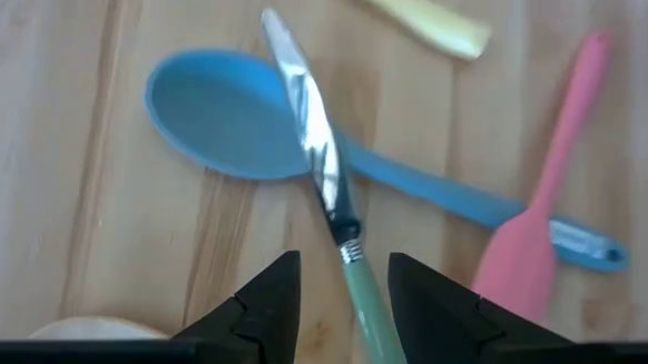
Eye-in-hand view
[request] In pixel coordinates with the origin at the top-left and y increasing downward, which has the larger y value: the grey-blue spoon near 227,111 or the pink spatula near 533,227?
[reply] the pink spatula
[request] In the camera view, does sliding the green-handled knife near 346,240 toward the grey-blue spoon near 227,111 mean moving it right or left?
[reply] left
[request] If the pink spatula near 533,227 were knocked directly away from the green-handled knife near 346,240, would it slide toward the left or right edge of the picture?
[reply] right
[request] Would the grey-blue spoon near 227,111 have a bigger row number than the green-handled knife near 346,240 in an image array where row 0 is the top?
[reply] no
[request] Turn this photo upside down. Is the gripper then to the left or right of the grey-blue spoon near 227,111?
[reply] left
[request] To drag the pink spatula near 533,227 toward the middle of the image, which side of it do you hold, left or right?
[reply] left
